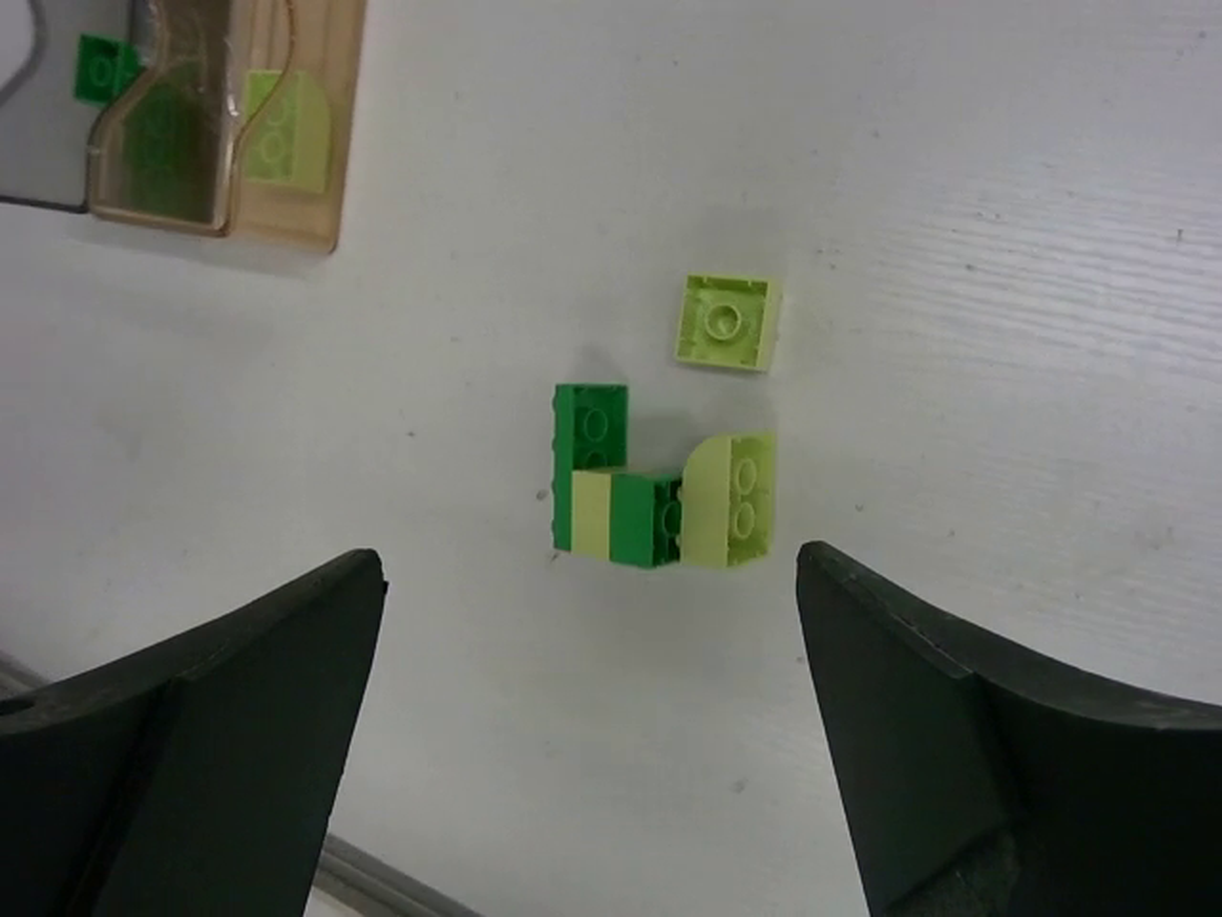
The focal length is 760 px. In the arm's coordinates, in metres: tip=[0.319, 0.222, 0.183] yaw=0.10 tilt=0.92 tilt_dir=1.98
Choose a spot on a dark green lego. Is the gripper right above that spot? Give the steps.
Dark green lego: pixel (646, 511)
Spot straight below the gripper: (729, 513)
Gap right in the image ≈ -0.027 m
Gap up in the image ≈ 0.001 m
Image right, in the arm's axes = (cos(yaw), sin(yaw)) = (cos(0.10), sin(0.10)) = (0.995, 0.100)
Image up, in the arm's axes = (-sin(yaw), cos(yaw)) = (-0.100, 0.995)
Move = gap right × image right + gap up × image up = -0.027 × (0.995, 0.100) + 0.001 × (-0.100, 0.995) = (-0.027, -0.002) m
New position = tip + move = (0.319, 0.222) + (-0.027, -0.002) = (0.292, 0.220) m
Distance to move = √((-0.027)² + (-0.002)²) = 0.027 m
Lined up (within 0.02 m)? 0.027 ≥ 0.02, so no
